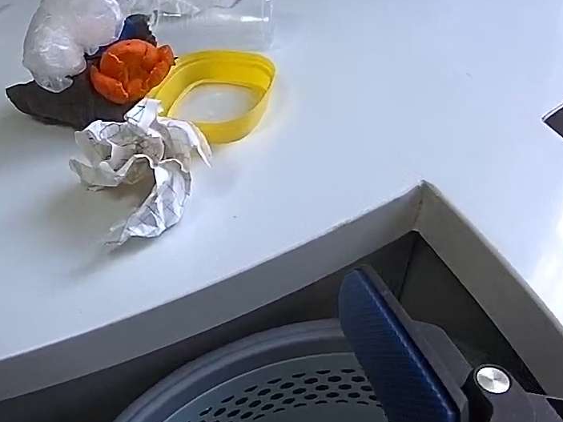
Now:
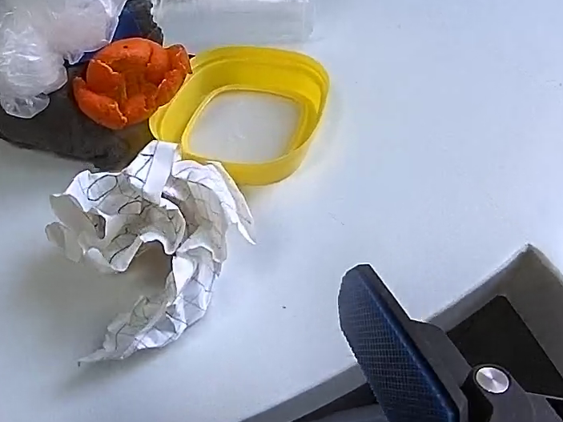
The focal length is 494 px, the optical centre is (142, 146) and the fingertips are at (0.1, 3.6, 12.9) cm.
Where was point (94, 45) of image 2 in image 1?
[107, 41]
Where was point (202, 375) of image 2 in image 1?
[176, 258]
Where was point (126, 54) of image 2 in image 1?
[128, 49]
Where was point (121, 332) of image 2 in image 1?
[119, 230]
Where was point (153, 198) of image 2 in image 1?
[144, 131]
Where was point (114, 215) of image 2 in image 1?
[117, 145]
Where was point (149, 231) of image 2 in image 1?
[140, 154]
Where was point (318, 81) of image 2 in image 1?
[269, 74]
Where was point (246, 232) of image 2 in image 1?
[207, 161]
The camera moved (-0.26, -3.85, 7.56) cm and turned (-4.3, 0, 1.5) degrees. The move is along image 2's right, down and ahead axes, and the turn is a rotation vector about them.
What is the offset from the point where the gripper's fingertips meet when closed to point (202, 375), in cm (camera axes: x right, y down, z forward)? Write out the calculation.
In image 1: (176, 258)
Lens distortion: too large to triangulate
Depth ≈ 14.4 cm
Right of the camera ≈ 1.9 cm
Down from the camera ≈ 7.2 cm
From the fingertips = (right, down, depth) − fingertips = (1.9, 7.2, 14.4) − (0.1, 3.6, 12.9) = (1.8, 3.6, 1.5) cm
Is that point where the fingertips would close? no
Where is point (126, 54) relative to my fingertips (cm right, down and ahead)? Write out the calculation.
In image 1: (128, 49)
Lens distortion: small
With the camera's turn undone = (128, 49) rotated by (4.3, 0, -1.5) degrees = (125, 10)
Parallax in y = 10 − 54 = -44 px
Pixels from centre = 10 − 146 = -136 px
Depth = (focal length × move down − pixels from centre × move ahead) / parallax = (494 × (-3.85) − (-136) × 7.56) / (-44) = (-1901.9 − (-1028.16)) / (-44) = -873.74 / (-44) = 19.9 cm
Right of the camera = (x − centre x) × depth / focal length = (126 − 142) × 19.9 / 494 = -0.6 cm
Down from the camera = (y − centre y) × depth / focal length = (54 − 146) × 19.9 / 494 = -3.7 cm
From the fingertips = (right, down, depth) − fingertips = (-0.6, -3.7, 19.9) − (0.1, 3.6, 12.9) = (-0.7, -7.3, 7.0) cm
Is that point where the fingertips would close? no
